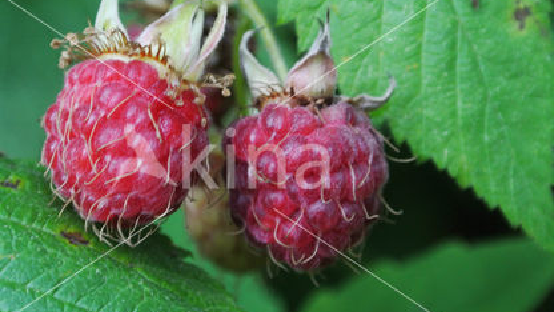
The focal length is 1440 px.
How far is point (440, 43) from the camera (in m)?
0.140
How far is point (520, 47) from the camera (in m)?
0.140
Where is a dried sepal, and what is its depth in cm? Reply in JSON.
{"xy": [314, 70], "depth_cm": 13.6}
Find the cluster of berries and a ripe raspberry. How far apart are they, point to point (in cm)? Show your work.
Cluster of berries: pixel (171, 152), depth ≈ 12.7 cm
Ripe raspberry: pixel (129, 118), depth ≈ 12.7 cm
Offset in the image plane ≈ 0.5 cm
Depth offset = 12.7 − 12.7 = 0.0 cm
Total distance = √(offset in the image plane² + depth offset²) = √(0.5² + 0.0²) = 0.5 cm
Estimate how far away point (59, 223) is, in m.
0.132
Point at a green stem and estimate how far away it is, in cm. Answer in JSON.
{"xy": [255, 16], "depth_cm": 14.1}
